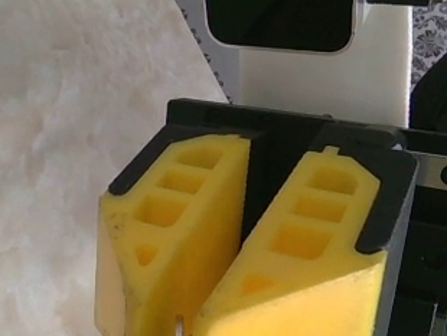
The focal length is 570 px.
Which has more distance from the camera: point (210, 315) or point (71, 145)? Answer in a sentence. In this photo, of point (71, 145) and point (210, 315), the more distant one is point (71, 145).
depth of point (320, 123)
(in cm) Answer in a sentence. In this image, the depth of point (320, 123) is roughly 16 cm.
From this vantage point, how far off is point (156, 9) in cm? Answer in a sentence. As far as I can tell, point (156, 9) is 55 cm from the camera.
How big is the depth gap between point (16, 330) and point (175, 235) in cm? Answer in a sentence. Compared with point (175, 235), point (16, 330) is farther from the lens by 18 cm.
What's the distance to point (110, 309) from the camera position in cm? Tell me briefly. Point (110, 309) is at a depth of 11 cm.
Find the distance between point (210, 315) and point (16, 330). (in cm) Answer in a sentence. Measured in 3D, the distance from point (210, 315) to point (16, 330) is 23 cm.
